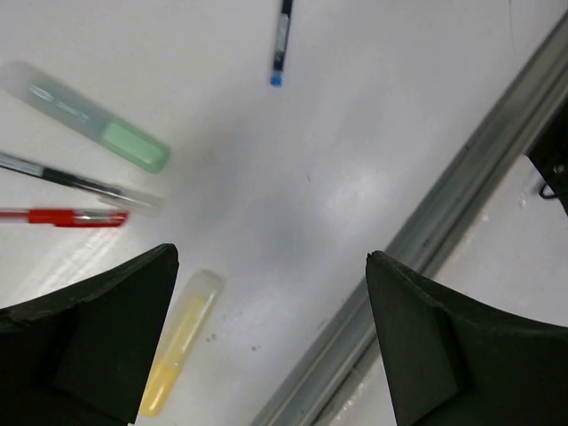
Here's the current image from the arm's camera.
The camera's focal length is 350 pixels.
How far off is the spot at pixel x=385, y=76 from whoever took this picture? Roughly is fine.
The camera is 13 inches from the spot at pixel x=385, y=76.
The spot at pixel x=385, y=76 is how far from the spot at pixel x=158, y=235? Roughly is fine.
It comes to 10 inches.
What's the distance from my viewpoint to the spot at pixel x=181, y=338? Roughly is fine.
The depth is 11 inches.
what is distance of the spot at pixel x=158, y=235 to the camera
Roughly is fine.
Roughly 11 inches from the viewpoint.
